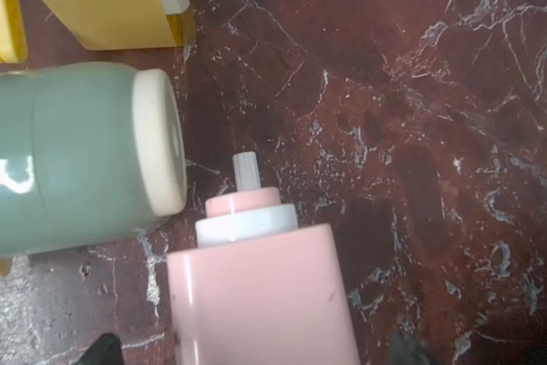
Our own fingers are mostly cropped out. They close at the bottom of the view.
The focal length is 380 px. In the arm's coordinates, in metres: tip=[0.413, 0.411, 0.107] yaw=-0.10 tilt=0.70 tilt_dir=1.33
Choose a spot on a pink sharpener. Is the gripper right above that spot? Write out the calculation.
Pink sharpener: at (265, 290)
Where the gripper would land: (251, 341)
Offset right in the picture ≈ 0.004 m
Offset up in the picture ≈ 0.012 m
Picture right, in the arm's axes = (cos(yaw), sin(yaw)) = (cos(-0.10), sin(-0.10)) = (0.995, -0.100)
Picture up, in the arm's axes = (-sin(yaw), cos(yaw)) = (0.100, 0.995)
Move = offset right * picture right + offset up * picture up = 0.004 * (0.995, -0.100) + 0.012 * (0.100, 0.995) = (0.005, 0.012) m
New position = tip + move = (0.413, 0.411) + (0.005, 0.012) = (0.418, 0.423) m
Length of the move = sqrt(0.005^2 + 0.012^2) = 0.013 m
Lined up (within 0.02 m)? 0.013 < 0.02, so yes
